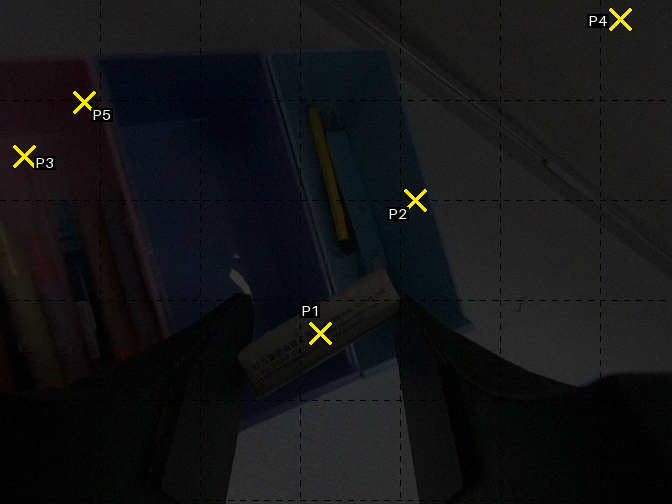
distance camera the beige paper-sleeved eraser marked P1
about 0.129 m
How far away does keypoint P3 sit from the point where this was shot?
about 0.210 m
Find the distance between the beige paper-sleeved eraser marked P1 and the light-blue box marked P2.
about 0.134 m
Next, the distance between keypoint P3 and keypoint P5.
about 0.048 m
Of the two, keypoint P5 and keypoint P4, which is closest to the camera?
keypoint P5
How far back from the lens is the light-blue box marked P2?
about 0.240 m
